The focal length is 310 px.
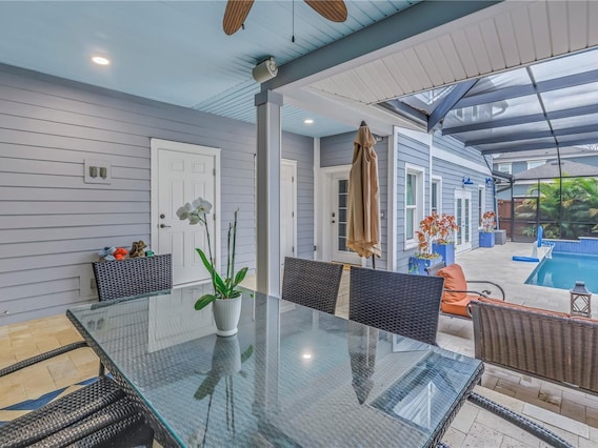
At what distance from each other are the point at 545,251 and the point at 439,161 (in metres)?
4.67

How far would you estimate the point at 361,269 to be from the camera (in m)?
1.83

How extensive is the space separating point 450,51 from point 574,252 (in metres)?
9.55

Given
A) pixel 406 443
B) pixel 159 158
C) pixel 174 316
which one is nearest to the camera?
pixel 406 443

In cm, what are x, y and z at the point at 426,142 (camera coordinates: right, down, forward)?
(261, -166, 622)

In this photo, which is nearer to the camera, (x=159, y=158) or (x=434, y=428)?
(x=434, y=428)

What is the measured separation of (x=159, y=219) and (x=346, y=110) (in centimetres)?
299

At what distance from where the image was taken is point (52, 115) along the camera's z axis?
3.42 meters

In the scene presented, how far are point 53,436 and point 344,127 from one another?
5.39 metres

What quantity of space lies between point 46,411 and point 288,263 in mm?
1432

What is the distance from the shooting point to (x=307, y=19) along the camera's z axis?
234 cm

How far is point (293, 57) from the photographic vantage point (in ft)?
9.70

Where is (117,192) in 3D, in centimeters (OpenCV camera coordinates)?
(-229, -39, 388)

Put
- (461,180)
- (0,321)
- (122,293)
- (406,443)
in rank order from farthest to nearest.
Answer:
(461,180)
(0,321)
(122,293)
(406,443)

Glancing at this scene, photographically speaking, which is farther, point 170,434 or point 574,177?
point 574,177

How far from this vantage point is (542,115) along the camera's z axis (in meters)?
5.24

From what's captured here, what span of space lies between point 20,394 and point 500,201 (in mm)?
14095

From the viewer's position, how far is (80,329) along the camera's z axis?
147cm

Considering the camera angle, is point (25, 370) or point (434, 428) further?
point (25, 370)

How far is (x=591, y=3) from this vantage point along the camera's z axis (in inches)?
79.2

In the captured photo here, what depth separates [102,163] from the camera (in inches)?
148

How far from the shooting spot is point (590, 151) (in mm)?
10070

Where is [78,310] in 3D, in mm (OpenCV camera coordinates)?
(-1238, 488, 1730)
